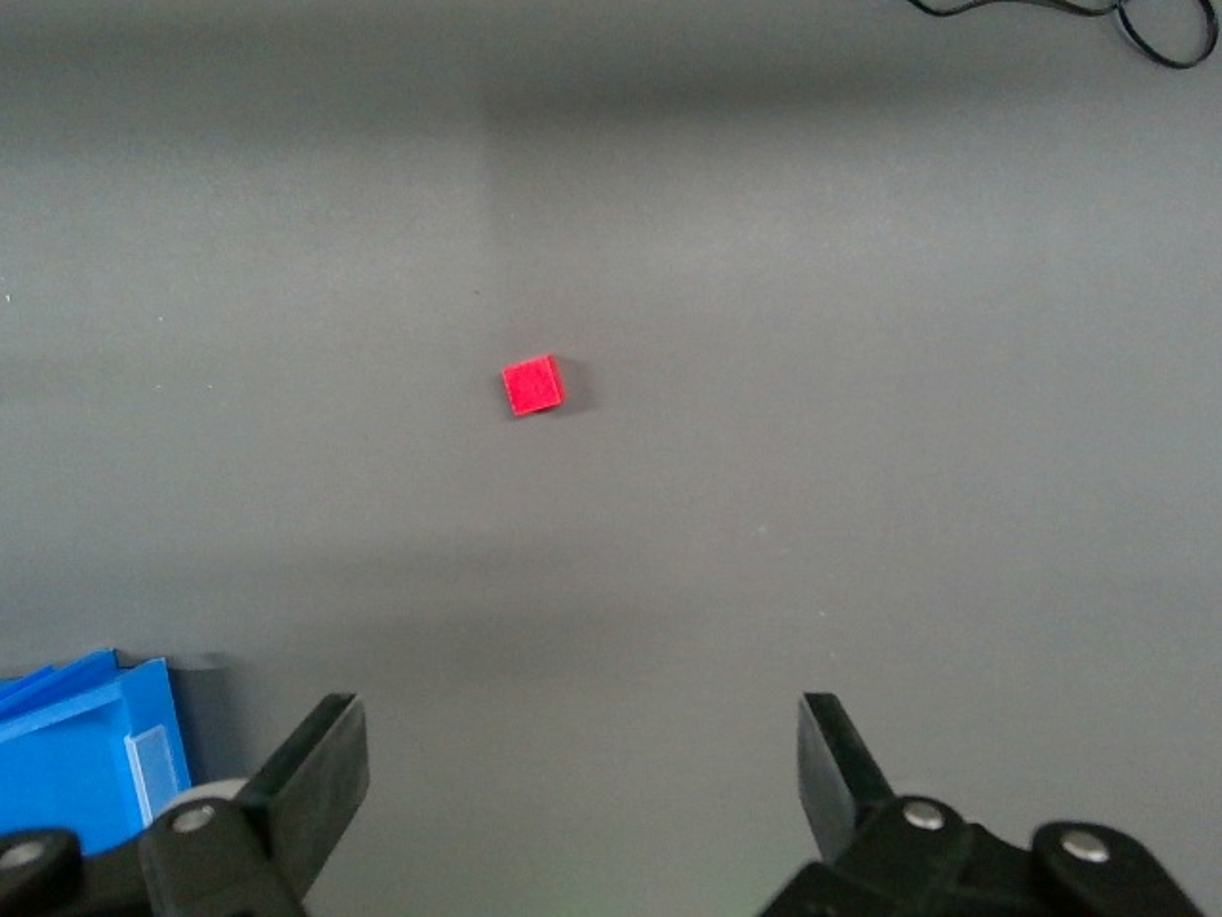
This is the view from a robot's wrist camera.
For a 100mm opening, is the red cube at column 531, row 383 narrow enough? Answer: yes
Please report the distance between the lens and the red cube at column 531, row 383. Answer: 56.2cm
